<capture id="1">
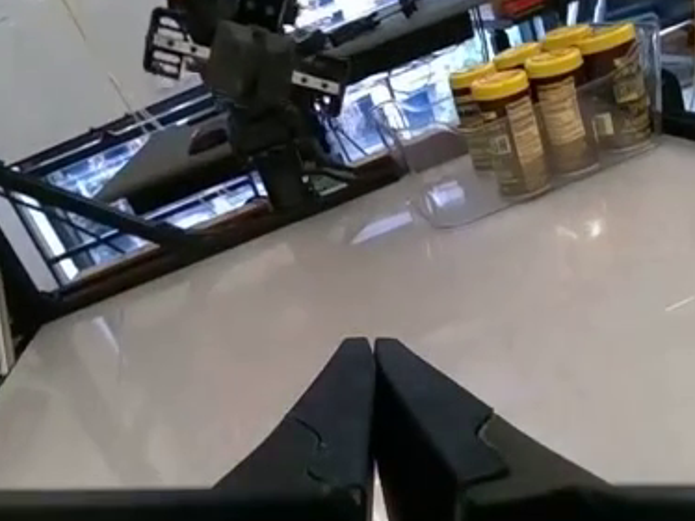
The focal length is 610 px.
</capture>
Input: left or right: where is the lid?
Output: Right.
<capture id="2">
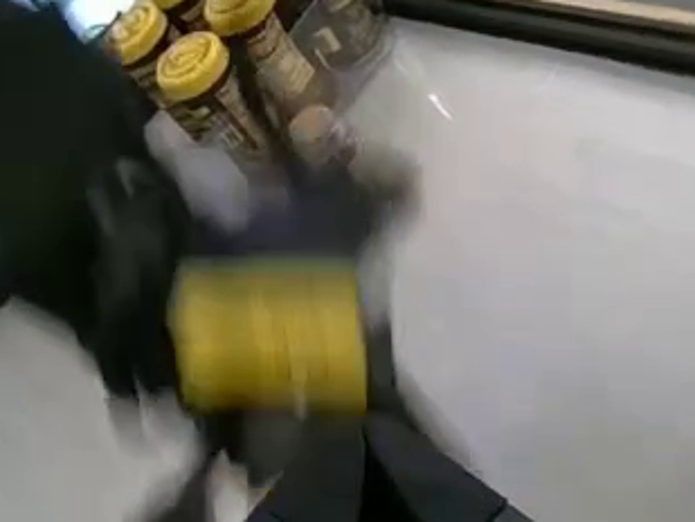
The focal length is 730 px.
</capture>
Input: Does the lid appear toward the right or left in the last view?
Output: Left.
